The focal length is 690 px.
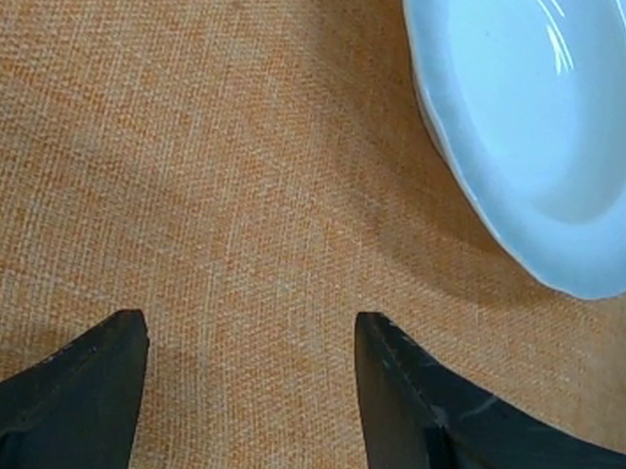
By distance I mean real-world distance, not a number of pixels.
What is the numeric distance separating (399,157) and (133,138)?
4.05 inches

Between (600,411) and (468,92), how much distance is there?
14.7cm

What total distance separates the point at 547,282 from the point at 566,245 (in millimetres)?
25

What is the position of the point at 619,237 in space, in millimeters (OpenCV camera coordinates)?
(124, 1, 282)

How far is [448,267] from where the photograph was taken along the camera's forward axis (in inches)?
10.11

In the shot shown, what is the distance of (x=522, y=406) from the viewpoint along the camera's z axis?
0.263 metres

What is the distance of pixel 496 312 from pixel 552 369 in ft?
0.121

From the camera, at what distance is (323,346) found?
0.213 meters

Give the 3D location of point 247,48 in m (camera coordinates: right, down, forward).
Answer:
(-0.020, -0.057, 0.214)

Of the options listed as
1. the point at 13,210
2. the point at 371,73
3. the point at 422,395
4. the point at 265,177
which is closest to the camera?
the point at 422,395

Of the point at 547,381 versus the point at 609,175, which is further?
the point at 609,175

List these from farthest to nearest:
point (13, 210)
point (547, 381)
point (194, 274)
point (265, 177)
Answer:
point (547, 381) → point (265, 177) → point (194, 274) → point (13, 210)

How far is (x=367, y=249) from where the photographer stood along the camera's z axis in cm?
23.5

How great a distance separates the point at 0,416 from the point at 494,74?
0.243m

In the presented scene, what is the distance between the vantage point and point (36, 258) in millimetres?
162

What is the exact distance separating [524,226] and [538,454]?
172mm

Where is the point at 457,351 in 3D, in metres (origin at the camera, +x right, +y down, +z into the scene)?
(0.052, 0.042, 0.249)

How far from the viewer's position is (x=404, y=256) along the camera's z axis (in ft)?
0.804

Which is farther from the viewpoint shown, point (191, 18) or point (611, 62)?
point (611, 62)

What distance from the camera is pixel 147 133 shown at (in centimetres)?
18.8

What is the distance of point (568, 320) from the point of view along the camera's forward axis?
0.289m

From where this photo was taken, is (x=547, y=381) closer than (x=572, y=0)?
Yes

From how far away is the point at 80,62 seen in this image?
0.579 feet
